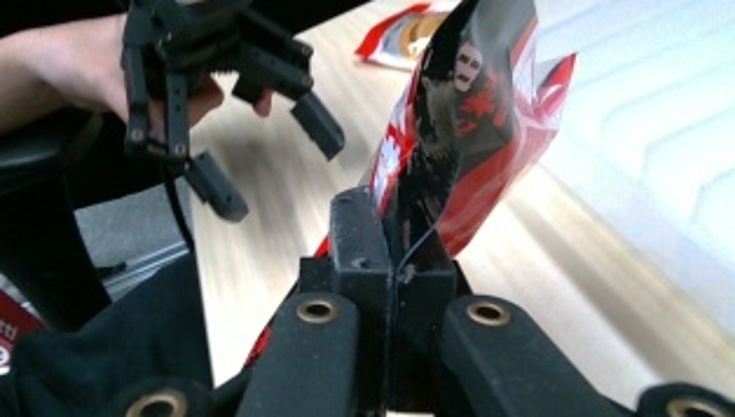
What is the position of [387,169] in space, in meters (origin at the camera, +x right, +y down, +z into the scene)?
(0.004, -0.007, 0.097)

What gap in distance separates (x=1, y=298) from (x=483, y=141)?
4.039ft

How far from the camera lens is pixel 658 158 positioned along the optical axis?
23.3 cm

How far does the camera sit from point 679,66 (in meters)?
0.262

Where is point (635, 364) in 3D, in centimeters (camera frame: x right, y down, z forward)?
(10.2, 5.9, 20.6)

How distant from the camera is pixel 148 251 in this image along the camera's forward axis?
4.287ft

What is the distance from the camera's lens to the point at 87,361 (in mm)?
312

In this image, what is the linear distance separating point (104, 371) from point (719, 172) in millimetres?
339

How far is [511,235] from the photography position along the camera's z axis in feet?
0.869

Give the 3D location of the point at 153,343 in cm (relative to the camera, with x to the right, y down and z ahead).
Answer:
(-13.2, 8.3, 30.6)

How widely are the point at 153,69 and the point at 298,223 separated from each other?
122 mm

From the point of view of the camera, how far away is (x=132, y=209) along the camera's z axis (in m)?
1.413

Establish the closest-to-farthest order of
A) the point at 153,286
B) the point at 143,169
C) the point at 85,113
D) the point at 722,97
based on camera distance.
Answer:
the point at 722,97, the point at 153,286, the point at 85,113, the point at 143,169

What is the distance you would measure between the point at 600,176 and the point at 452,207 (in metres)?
0.157

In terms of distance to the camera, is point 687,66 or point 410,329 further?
point 687,66

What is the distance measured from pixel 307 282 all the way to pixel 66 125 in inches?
14.08

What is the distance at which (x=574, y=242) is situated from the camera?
0.253m

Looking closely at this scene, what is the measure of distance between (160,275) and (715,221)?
0.310 meters

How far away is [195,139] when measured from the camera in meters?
0.419

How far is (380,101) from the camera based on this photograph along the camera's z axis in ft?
1.263

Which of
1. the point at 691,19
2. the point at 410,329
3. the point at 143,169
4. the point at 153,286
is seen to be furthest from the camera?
the point at 143,169

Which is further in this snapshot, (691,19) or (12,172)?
(12,172)
